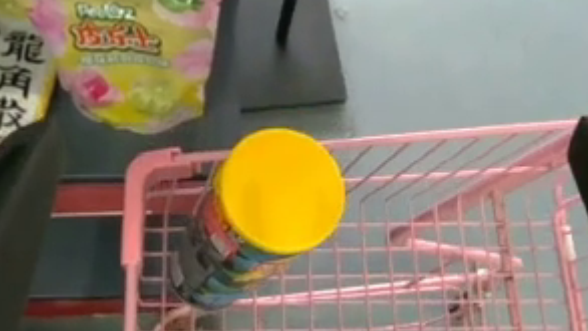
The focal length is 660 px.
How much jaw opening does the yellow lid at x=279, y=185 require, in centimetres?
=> 6.5
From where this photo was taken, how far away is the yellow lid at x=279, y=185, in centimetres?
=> 33.9
